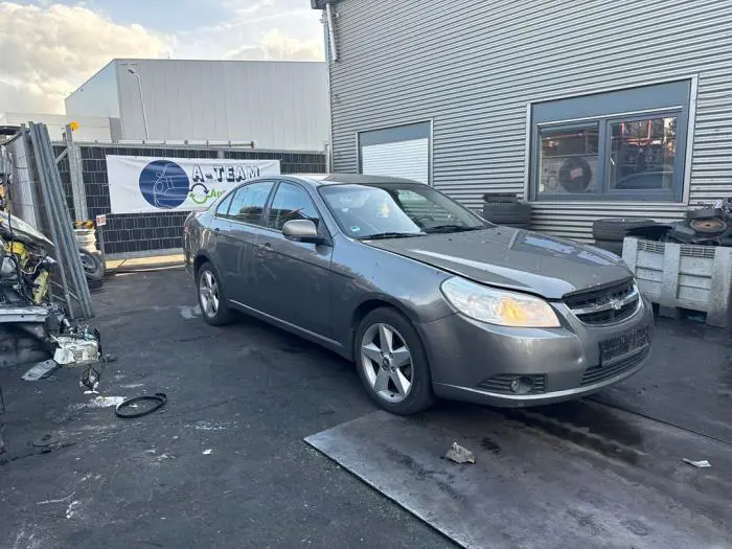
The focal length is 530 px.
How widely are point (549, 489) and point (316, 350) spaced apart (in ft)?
8.88

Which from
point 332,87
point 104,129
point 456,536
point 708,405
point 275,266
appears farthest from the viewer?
point 104,129

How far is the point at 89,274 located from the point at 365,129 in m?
6.33

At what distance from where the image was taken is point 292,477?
289 centimetres

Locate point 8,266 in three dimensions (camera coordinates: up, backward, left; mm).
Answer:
(58, -3680, 2462)

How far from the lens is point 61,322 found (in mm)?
3469

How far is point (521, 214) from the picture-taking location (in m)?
8.32

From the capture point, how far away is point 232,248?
521cm

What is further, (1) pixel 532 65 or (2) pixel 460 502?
(1) pixel 532 65

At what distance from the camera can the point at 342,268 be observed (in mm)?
3844

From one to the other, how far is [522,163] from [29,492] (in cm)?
797

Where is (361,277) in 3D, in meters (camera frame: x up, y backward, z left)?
(-0.02, -3.67, 0.03)

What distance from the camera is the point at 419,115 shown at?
10.4m

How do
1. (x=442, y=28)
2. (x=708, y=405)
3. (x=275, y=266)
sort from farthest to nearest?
(x=442, y=28) → (x=275, y=266) → (x=708, y=405)

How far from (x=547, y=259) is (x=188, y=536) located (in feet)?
8.56

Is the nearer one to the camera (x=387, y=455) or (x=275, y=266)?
(x=387, y=455)

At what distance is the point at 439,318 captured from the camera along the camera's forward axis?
3.16 m

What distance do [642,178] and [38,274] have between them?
7.29 m

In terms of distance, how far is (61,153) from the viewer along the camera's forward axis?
358 inches

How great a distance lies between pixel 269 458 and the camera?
310 cm

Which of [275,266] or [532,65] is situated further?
[532,65]

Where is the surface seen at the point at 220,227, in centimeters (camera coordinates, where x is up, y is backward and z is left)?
(49, -551, 151)

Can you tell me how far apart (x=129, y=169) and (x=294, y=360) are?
673 centimetres
